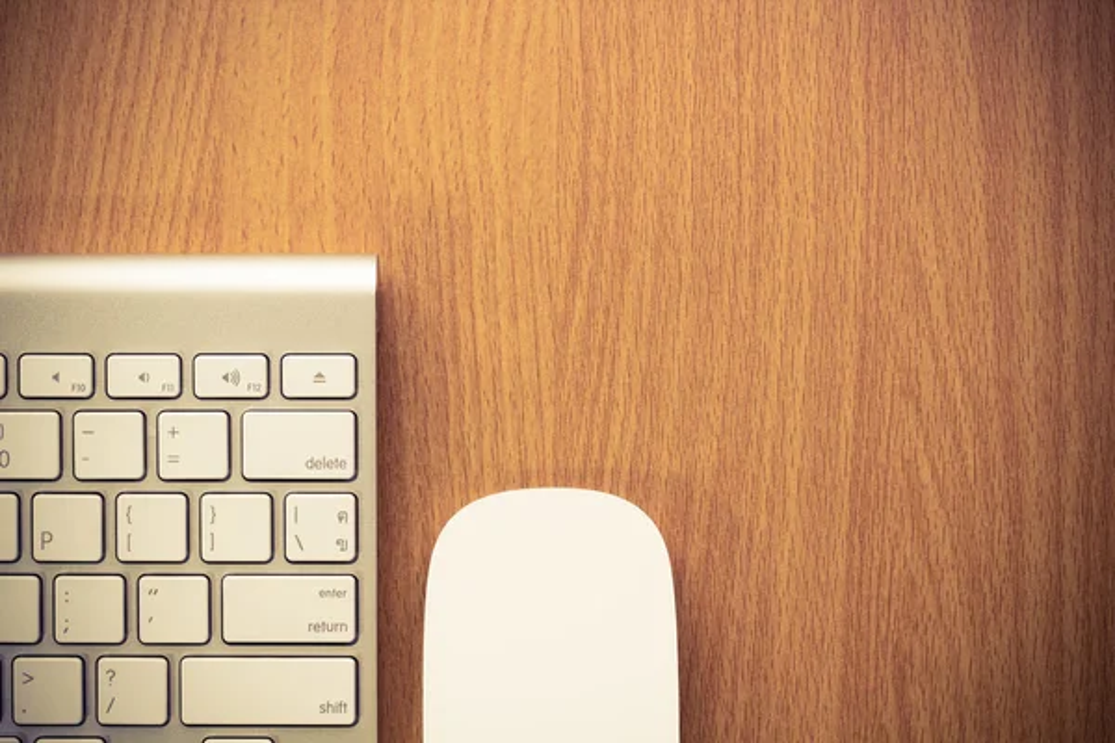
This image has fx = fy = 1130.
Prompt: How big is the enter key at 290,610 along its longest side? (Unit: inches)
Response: 1.2 in

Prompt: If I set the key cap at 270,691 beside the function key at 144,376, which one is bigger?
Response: the key cap

